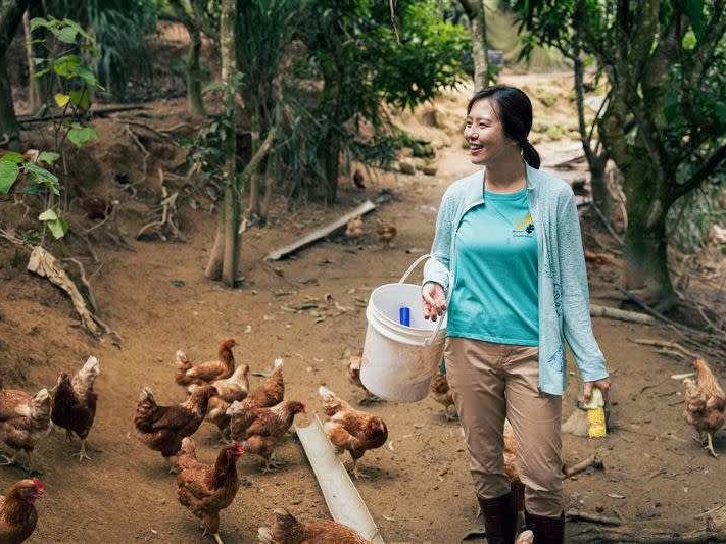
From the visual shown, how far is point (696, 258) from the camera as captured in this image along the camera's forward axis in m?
14.5

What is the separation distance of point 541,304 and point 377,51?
996cm

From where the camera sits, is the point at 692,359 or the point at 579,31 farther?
the point at 579,31

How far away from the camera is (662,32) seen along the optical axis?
888 centimetres

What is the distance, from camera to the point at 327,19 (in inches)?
471

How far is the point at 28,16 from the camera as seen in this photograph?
1217cm

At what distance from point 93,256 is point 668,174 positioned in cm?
676

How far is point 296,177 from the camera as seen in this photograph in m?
12.7

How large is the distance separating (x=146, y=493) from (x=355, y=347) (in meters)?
3.47

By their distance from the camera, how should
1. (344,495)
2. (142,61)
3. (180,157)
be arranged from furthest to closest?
(142,61), (180,157), (344,495)

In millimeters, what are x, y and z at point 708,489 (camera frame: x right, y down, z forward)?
(2476, 1561, 5267)

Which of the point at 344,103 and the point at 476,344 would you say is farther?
the point at 344,103

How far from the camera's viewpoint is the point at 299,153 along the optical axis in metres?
12.5

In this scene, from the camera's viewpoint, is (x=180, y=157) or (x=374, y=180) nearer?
(x=180, y=157)

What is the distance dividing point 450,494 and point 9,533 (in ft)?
9.59

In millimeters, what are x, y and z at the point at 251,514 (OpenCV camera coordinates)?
(-752, 1641, 4897)

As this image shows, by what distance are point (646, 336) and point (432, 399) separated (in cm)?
298

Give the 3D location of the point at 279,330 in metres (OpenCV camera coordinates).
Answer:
(-0.95, 0.66, 8.23)

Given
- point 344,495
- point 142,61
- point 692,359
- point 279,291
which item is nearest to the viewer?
point 344,495

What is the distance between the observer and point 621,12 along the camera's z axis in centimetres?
845

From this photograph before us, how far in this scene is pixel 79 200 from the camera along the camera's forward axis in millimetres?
9524

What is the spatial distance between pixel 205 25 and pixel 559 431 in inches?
307

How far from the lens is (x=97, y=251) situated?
875 centimetres
